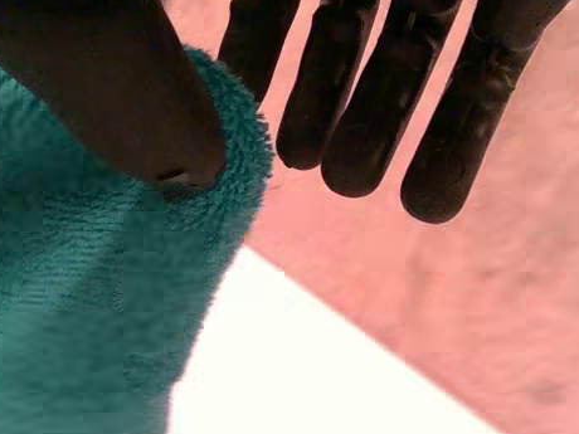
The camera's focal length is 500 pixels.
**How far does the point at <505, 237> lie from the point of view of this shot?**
Looking through the camera, the point at <505, 237> is about 56.1 centimeters away.

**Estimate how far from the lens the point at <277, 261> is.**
The camera sees the point at <277, 261> at a depth of 72.0 centimeters.

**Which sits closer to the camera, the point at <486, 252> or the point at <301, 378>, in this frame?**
Out of the point at <486, 252> and the point at <301, 378>, closest to the camera is the point at <301, 378>.

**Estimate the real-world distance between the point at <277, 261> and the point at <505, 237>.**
The straight-line distance between the point at <277, 261> and the point at <505, 237> is 30.8 centimeters.

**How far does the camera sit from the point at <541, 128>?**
By my estimate, the point at <541, 128> is 54.0 centimeters from the camera.

